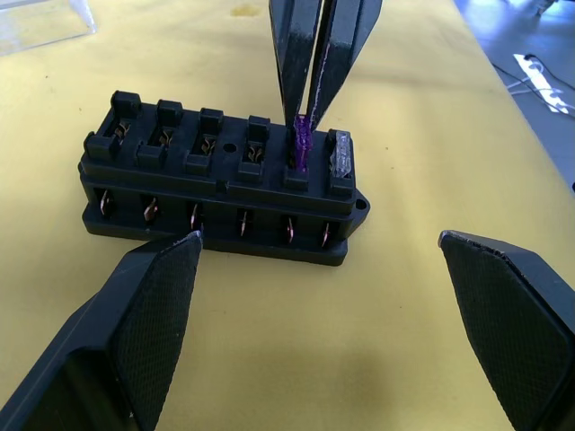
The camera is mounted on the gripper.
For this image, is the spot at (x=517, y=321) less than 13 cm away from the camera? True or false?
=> true
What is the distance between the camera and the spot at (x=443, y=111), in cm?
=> approx. 19.9 cm
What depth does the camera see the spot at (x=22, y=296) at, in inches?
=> approx. 4.4 in
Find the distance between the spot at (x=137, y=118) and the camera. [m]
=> approx. 0.127 m
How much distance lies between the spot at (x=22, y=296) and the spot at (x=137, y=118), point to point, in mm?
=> approx. 70 mm
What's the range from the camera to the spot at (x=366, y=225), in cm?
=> approx. 14.4 cm
